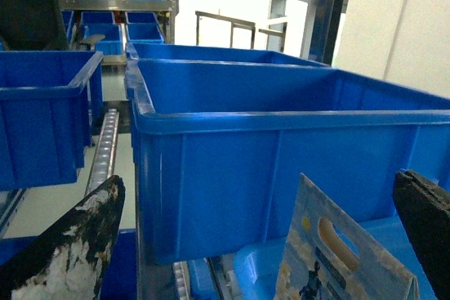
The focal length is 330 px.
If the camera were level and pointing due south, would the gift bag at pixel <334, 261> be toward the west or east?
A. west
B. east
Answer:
A.
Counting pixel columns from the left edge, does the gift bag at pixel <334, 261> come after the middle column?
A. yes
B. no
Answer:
A.
